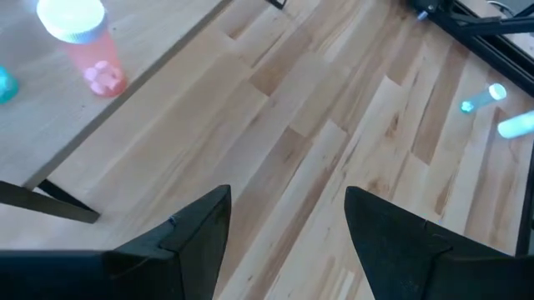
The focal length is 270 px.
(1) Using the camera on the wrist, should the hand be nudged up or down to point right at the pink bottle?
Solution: up
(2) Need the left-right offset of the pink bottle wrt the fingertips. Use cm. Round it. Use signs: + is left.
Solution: 10
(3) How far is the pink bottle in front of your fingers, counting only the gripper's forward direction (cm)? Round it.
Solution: 4
